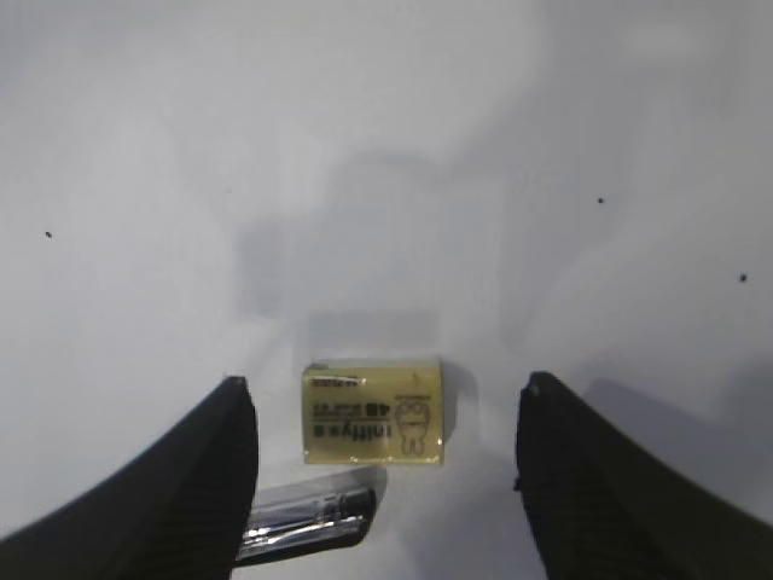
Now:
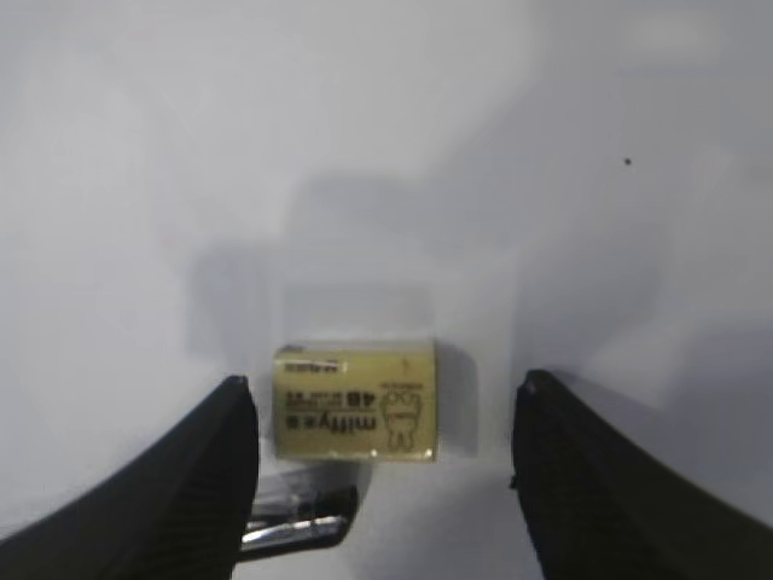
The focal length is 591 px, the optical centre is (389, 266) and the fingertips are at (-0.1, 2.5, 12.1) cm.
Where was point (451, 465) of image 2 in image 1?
[457, 470]
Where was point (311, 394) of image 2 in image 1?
[334, 406]
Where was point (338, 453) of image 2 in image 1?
[359, 459]
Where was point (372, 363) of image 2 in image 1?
[387, 377]
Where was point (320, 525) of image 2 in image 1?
[343, 525]
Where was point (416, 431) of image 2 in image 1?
[425, 438]
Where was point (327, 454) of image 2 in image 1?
[349, 460]
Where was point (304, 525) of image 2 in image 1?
[329, 525]
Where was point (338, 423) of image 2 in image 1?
[358, 431]
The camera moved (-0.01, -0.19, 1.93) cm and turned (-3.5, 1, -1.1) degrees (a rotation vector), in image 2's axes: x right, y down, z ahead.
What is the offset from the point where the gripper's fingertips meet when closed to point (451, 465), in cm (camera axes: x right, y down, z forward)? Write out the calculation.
Match in image 1: (457, 470)
Lens distortion: small
Without the rotation = (457, 470) rotated by (3.5, -1, 1.1) degrees = (442, 431)
Disparity in y = 431 - 465 = -34 px
Pixels from centre = 431 - 266 = 165 px
Depth = (focal length * move down - pixels from centre * move ahead) / disparity = (591 * (-0.19) - 165 * 1.93) / (-34) = (-112.29 - 318.45) / (-34) = -430.74 / (-34) = 12.7 cm
Right of the camera = (x - centre x) * depth / focal length = (451 - 389) * 12.7 / 591 = 1.3 cm
Down from the camera = (y - centre y) * depth / focal length = (465 - 266) * 12.7 / 591 = 4.3 cm
From the fingertips = (right, down, depth) - fingertips = (1.3, 4.3, 12.7) - (-0.1, 2.5, 12.1) = (1.4, 1.8, 0.6) cm
Between the fingers? maybe
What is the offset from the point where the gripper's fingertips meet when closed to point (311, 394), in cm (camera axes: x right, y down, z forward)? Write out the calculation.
Match in image 1: (334, 406)
Lens distortion: small
Without the rotation = (334, 406) rotated by (3.5, -1, 1.1) degrees = (322, 367)
Disparity in y = 367 - 394 = -27 px
Pixels from centre = 367 - 266 = 101 px
Depth = (focal length * move down - pixels from centre * move ahead) / disparity = (591 * (-0.19) - 101 * 1.93) / (-27) = (-112.29 - 194.93) / (-27) = -307.22 / (-27) = 11.4 cm
Right of the camera = (x - centre x) * depth / focal length = (311 - 389) * 11.4 / 591 = -1.5 cm
Down from the camera = (y - centre y) * depth / focal length = (394 - 266) * 11.4 / 591 = 2.5 cm
From the fingertips = (right, down, depth) - fingertips = (-1.5, 2.5, 11.4) - (-0.1, 2.5, 12.1) = (-1.4, 0.0, -0.7) cm
Between the fingers? yes
